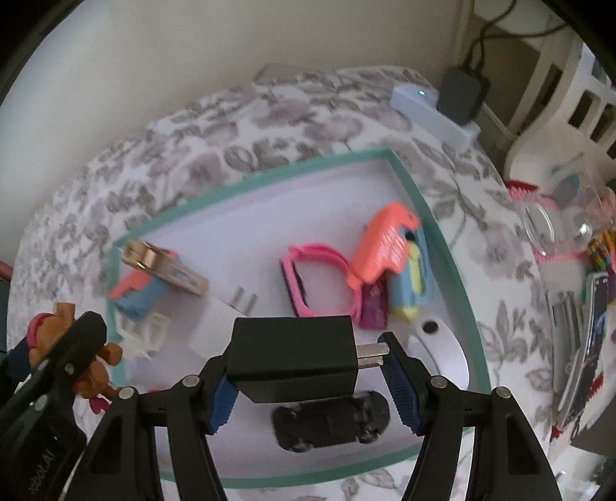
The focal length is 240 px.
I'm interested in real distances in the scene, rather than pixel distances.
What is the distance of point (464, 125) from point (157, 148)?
40.1 cm

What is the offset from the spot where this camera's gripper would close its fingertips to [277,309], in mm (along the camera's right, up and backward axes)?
(-27, 8, -43)

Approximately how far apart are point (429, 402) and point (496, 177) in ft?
0.87

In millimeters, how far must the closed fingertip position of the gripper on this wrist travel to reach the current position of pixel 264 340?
45

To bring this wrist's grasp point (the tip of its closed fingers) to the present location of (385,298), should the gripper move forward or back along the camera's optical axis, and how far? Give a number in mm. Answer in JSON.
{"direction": "forward", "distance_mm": 28}

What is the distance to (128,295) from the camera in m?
0.14

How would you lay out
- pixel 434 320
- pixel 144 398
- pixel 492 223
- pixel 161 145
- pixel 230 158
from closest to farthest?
pixel 144 398 < pixel 434 320 < pixel 492 223 < pixel 230 158 < pixel 161 145

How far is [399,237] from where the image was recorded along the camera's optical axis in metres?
0.15

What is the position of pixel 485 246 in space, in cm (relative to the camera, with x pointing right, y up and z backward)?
(15.8, 2.3, -17.4)

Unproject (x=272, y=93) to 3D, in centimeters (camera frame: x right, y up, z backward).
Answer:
(-5.7, 25.6, -26.7)

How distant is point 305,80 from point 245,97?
0.09m

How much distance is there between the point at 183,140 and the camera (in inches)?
10.02

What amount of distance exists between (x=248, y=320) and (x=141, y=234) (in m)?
0.17

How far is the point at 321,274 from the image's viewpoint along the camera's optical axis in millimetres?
177

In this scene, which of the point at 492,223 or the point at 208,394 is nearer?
the point at 208,394

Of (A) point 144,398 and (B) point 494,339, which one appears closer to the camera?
(A) point 144,398

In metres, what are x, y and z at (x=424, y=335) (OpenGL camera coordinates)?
(0.064, -0.037, -0.121)

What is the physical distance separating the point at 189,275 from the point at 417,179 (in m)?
0.22

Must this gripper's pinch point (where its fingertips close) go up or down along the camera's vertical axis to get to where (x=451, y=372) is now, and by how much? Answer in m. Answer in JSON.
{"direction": "down", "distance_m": 0.019}

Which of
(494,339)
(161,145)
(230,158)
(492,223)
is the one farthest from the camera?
(161,145)

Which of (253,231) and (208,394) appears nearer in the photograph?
(208,394)

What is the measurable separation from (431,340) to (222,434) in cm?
16.7

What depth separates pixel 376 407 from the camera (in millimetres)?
125

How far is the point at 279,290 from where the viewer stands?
17.7cm

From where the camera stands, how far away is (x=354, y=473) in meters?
0.11

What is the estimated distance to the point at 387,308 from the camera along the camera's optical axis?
157 millimetres

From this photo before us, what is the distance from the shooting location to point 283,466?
135 millimetres
